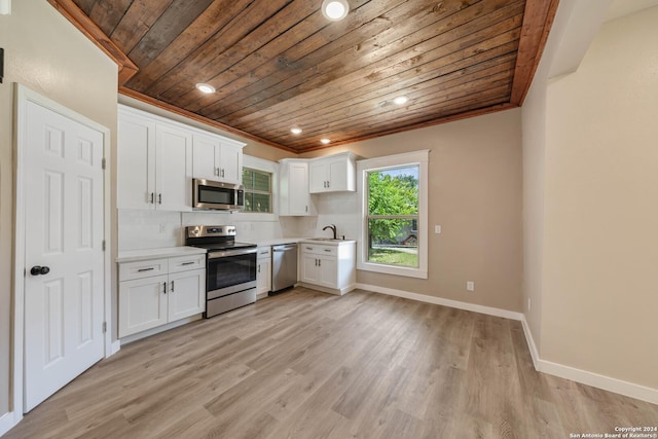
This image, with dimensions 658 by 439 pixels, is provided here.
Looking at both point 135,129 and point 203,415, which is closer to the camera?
point 203,415

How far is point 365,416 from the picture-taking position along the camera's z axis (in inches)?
61.7

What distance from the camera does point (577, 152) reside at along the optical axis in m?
1.88

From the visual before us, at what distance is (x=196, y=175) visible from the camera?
3.26m

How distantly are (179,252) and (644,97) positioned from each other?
14.0 feet

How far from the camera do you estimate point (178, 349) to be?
2367 millimetres

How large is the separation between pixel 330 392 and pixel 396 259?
2.65m

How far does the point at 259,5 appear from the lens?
65.3 inches

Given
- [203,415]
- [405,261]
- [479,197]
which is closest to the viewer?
[203,415]

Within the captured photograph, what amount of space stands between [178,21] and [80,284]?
217 centimetres

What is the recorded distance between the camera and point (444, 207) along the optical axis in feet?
11.6

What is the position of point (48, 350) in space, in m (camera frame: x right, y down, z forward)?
(-1.95, 0.91, 1.71)

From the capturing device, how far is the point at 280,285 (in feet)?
13.3

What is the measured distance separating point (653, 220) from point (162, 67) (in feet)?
13.7

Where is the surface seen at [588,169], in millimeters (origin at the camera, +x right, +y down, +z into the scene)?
(1959, -380, 1854)

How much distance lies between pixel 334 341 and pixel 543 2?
3106 millimetres

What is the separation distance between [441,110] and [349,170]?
162cm

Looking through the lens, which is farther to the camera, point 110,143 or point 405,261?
point 405,261

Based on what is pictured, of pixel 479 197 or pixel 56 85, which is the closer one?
pixel 56 85

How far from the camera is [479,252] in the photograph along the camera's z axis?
3281 mm

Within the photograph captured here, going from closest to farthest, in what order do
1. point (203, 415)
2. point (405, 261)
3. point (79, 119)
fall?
point (203, 415), point (79, 119), point (405, 261)

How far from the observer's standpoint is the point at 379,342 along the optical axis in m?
2.51

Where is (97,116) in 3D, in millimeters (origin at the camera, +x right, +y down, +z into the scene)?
(-1992, -883, 2111)
